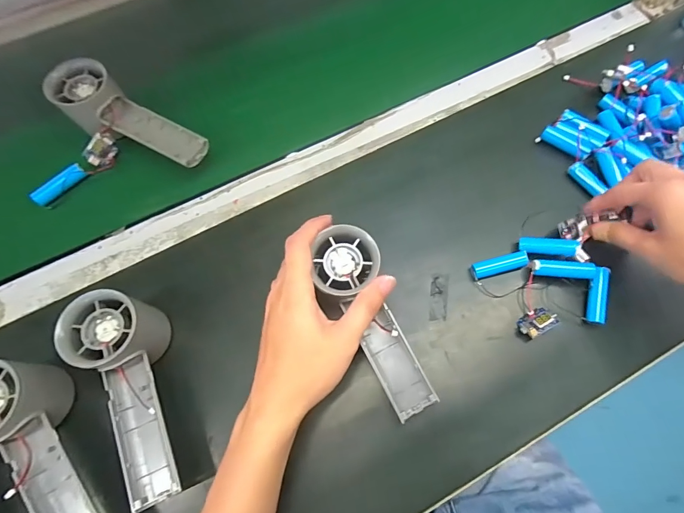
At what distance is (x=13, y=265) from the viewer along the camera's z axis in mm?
844

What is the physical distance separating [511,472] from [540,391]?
15.3 cm

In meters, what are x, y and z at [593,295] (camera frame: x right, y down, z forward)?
(0.223, 0.034, 0.307)

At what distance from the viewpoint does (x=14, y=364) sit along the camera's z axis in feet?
0.982

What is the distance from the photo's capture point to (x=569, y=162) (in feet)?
1.177

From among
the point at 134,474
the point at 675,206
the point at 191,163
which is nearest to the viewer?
the point at 675,206

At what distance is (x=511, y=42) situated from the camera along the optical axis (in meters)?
0.629

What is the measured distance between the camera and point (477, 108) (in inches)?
15.30

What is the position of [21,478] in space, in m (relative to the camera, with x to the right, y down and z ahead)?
(-0.220, 0.156, 0.285)

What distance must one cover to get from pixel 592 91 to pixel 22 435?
59.8 cm

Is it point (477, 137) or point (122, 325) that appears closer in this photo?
point (122, 325)

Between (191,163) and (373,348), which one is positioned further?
(191,163)

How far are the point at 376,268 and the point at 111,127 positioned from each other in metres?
0.302

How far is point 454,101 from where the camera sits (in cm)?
41.5

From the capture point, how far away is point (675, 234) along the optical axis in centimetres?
24.4

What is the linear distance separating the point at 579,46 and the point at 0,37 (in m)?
0.690

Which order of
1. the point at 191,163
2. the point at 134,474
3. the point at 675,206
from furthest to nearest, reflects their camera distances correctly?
the point at 191,163, the point at 134,474, the point at 675,206

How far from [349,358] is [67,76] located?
0.388m

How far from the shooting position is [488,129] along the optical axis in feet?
1.272

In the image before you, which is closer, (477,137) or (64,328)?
(64,328)

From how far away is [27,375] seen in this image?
0.977ft

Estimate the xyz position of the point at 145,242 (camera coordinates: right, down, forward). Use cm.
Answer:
(-18.1, -1.2, 37.9)

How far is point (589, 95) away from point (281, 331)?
40.6 cm
